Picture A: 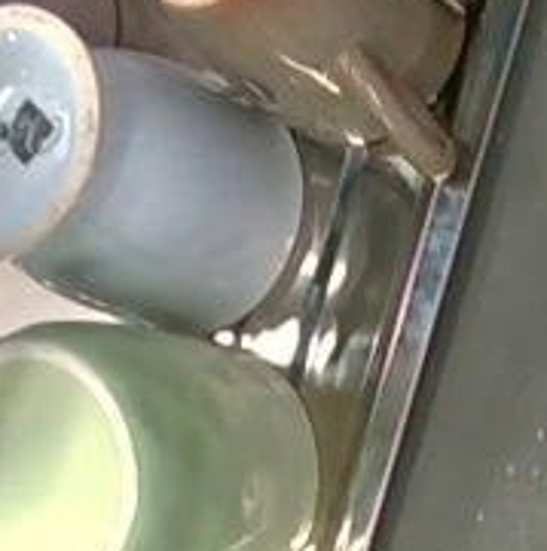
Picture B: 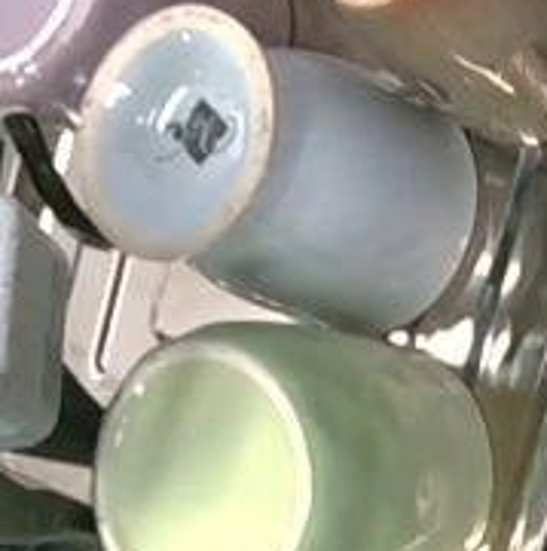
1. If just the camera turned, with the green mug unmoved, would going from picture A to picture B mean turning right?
no
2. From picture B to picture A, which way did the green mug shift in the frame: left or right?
left
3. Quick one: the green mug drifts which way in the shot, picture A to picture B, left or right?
right
